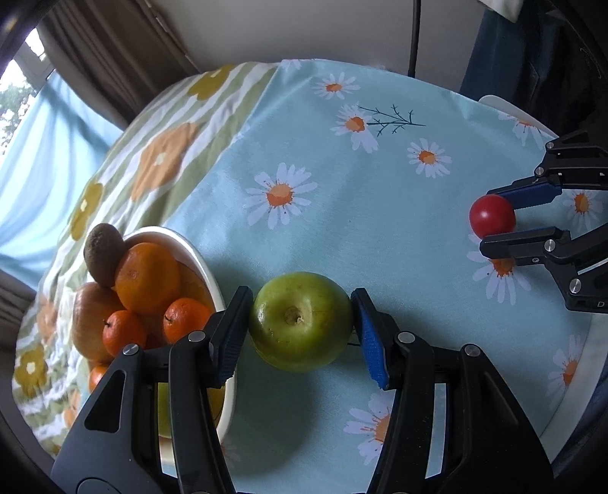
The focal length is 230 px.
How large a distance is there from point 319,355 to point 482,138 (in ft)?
0.73

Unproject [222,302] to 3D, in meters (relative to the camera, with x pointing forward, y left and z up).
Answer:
(0.123, 0.046, -0.040)

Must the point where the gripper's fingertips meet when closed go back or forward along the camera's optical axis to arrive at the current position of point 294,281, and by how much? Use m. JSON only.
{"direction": "back", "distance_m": 0.025}

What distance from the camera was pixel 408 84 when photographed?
0.626 feet

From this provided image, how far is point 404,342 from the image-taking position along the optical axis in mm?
72

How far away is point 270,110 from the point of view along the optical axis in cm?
24.3

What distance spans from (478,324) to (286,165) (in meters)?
0.19

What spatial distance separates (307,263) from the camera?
0.16 meters

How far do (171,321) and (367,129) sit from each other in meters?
0.22

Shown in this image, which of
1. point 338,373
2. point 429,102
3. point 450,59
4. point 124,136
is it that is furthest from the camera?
point 124,136

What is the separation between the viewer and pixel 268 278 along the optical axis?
0.16m

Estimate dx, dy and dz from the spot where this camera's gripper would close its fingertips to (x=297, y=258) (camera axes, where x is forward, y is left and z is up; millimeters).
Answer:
(30, 4, 16)

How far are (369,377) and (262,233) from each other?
0.13 meters

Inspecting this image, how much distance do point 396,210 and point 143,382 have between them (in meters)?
0.17

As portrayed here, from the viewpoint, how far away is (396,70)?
0.57 m

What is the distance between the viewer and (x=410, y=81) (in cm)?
18.9

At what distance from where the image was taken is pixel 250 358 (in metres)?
0.14

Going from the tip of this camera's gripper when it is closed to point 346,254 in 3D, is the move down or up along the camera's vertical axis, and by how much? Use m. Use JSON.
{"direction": "up", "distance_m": 0.020}

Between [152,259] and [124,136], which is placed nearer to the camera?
[152,259]

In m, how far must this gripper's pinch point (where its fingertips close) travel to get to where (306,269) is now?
0.03

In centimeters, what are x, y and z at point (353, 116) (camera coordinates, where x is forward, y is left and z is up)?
(20.4, -4.9, 11.2)

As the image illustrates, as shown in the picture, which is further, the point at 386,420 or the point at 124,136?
the point at 124,136

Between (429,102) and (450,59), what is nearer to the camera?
(429,102)

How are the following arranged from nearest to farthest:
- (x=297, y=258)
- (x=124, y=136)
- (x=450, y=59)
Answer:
(x=297, y=258) → (x=450, y=59) → (x=124, y=136)

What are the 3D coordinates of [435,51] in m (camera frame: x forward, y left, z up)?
(0.427, -0.371, 0.506)

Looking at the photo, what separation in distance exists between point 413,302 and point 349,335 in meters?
0.06

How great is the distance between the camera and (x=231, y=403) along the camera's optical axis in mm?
97
